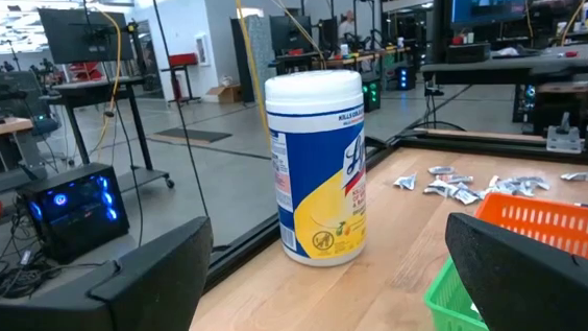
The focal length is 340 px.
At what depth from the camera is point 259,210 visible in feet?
7.214

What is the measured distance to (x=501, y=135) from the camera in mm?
752

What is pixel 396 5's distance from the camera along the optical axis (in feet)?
15.308

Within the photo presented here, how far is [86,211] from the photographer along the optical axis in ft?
6.419

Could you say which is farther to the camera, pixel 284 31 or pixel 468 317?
pixel 284 31

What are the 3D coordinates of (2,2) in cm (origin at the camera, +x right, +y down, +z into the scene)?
(-325.2, -181.5, 376.1)

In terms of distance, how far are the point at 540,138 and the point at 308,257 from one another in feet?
2.070

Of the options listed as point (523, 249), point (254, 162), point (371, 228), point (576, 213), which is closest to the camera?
point (523, 249)

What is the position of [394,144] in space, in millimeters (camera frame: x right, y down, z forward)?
(224, -46, 751)

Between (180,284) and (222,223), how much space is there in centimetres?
206.2

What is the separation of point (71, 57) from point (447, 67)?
218.1cm

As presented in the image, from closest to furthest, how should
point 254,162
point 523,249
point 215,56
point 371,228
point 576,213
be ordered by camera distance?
point 523,249, point 576,213, point 371,228, point 254,162, point 215,56

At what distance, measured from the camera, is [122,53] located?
90.26 inches

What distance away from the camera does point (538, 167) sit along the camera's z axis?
23.06 inches

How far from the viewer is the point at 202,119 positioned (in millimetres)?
4853

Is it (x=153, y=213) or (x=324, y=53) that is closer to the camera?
(x=153, y=213)

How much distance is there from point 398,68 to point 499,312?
5.125 metres

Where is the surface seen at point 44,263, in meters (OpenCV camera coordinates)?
(-1.403, 0.551, 1.880)

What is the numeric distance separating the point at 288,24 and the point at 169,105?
7.596 feet

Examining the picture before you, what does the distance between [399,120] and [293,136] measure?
141.58 inches

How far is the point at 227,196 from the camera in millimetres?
2442

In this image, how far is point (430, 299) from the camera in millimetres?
243

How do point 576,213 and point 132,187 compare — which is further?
point 132,187
